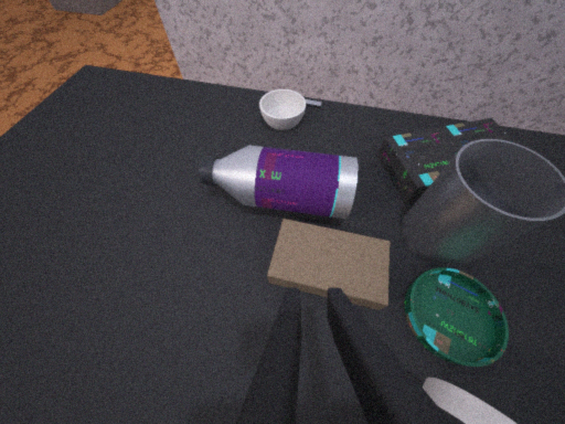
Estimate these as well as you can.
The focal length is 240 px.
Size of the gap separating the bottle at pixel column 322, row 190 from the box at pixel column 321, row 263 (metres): 0.010
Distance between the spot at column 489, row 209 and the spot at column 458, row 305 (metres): 0.102
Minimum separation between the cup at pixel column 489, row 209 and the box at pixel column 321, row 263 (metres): 0.027
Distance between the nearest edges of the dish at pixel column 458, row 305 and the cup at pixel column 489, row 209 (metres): 0.005
